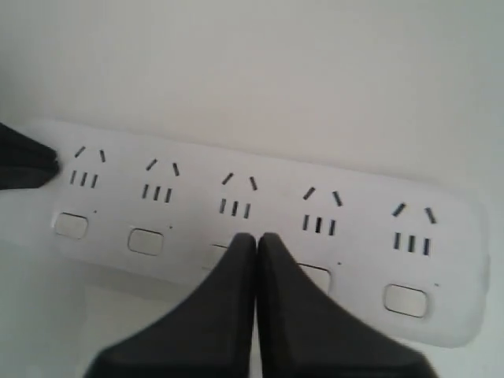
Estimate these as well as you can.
1. Estimate how far the power strip at x=151, y=206 sits to the left or right of the gripper tips. I need it in m.
Something like 0.054 meters to the left.
2. How far to go forward till I'm level with the power strip at x=151, y=206? I need it in m.
Looks like 0.090 meters.
